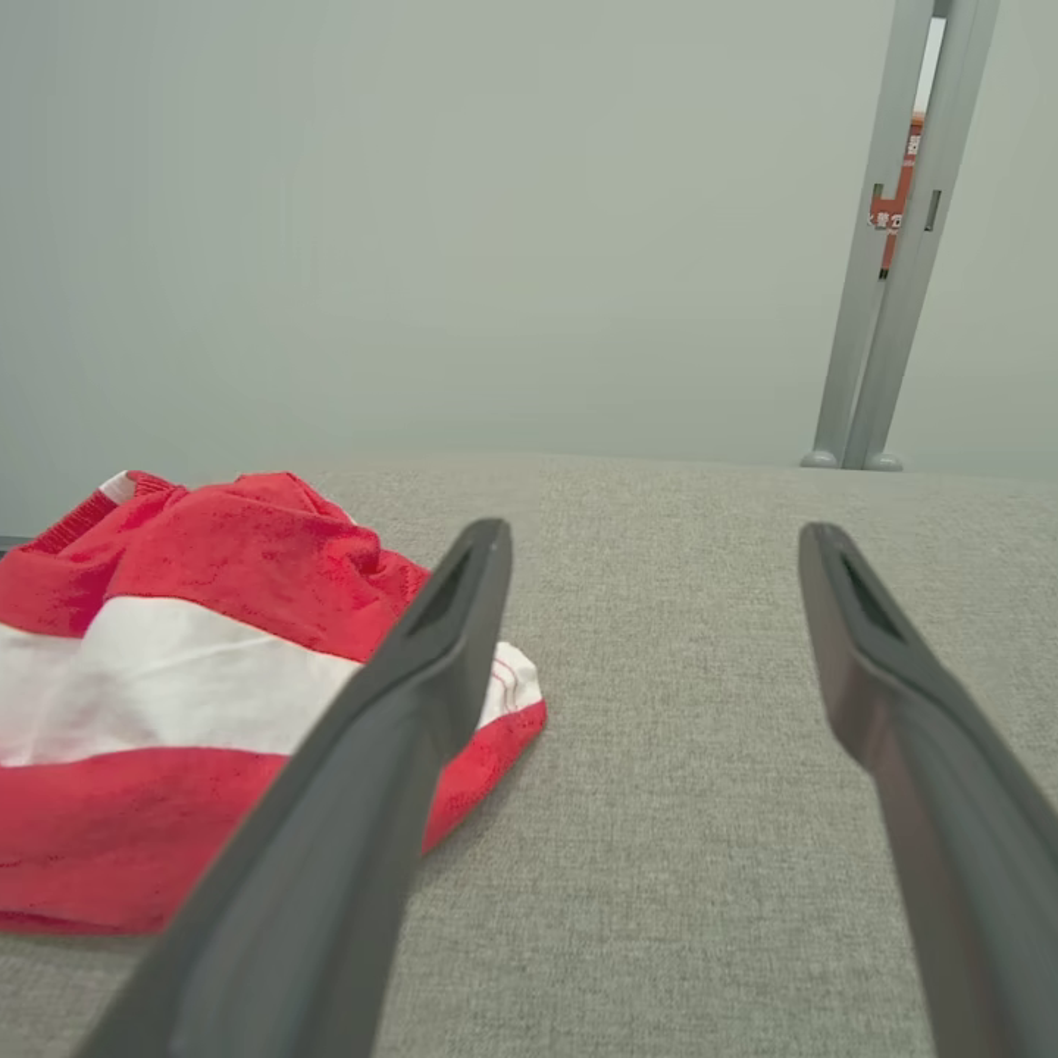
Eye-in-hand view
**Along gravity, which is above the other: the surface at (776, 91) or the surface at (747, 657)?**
the surface at (776, 91)

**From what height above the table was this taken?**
~8 inches

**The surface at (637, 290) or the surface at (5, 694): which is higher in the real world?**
the surface at (5, 694)

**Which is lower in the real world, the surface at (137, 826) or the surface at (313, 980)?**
the surface at (137, 826)

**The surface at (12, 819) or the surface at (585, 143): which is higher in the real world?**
the surface at (585, 143)

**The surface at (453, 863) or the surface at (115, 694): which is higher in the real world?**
the surface at (115, 694)

